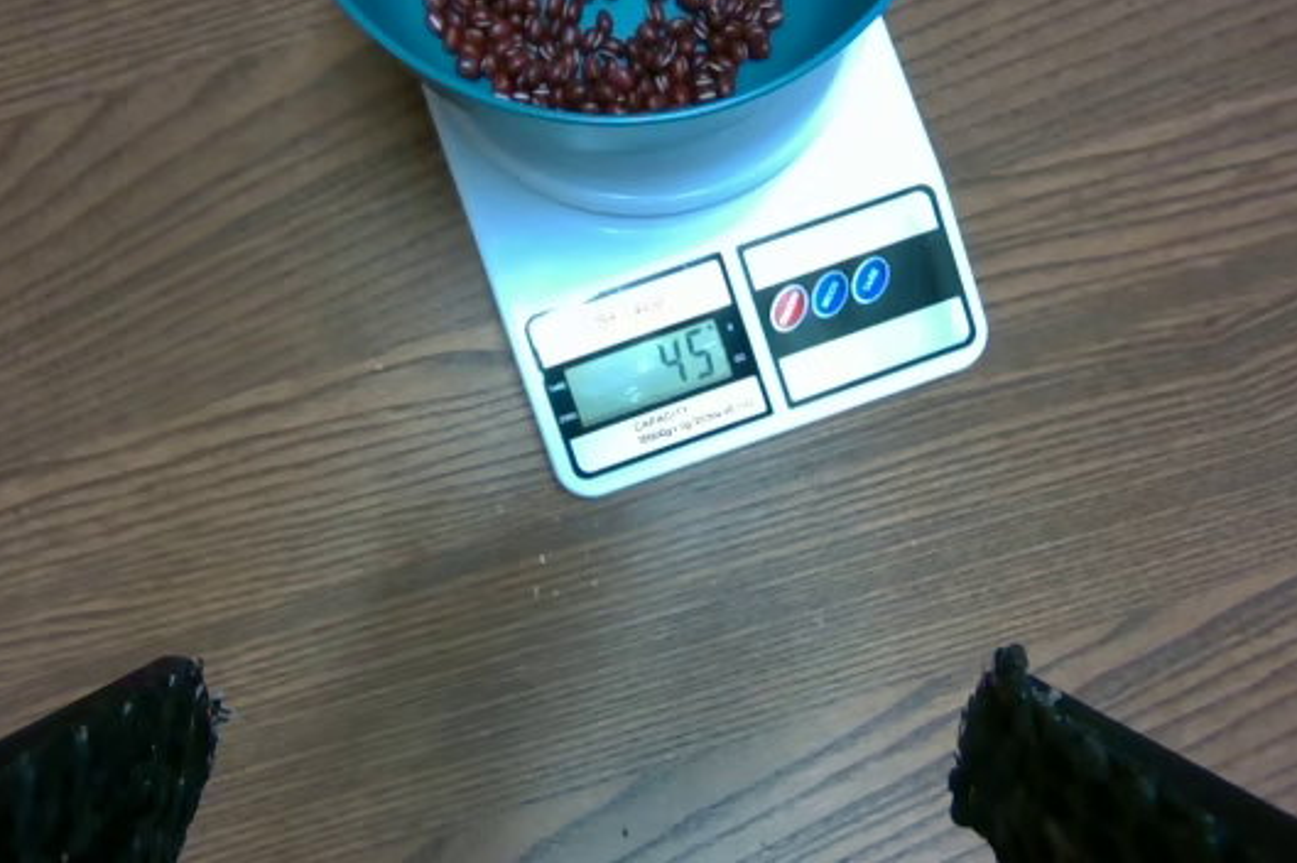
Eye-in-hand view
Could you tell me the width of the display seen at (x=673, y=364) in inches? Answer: I'd estimate 0.8 inches.
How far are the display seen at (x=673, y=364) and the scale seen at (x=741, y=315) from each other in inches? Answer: Best guess: 1.1 inches.
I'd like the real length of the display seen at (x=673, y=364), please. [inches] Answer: Probably 2.0 inches.
